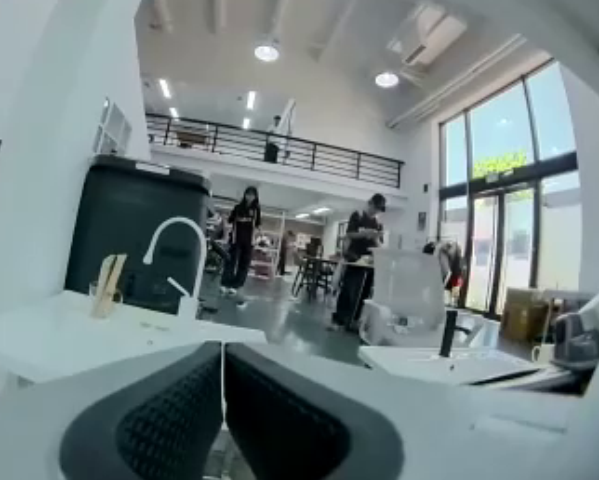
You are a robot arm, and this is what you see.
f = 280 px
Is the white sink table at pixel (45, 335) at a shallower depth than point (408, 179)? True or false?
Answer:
true
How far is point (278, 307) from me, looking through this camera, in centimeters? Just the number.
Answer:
373.7
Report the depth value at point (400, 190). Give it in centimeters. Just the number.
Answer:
695.0
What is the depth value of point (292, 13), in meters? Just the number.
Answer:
4.832
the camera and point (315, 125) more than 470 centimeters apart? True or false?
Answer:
true
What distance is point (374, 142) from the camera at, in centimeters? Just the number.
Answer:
673.9
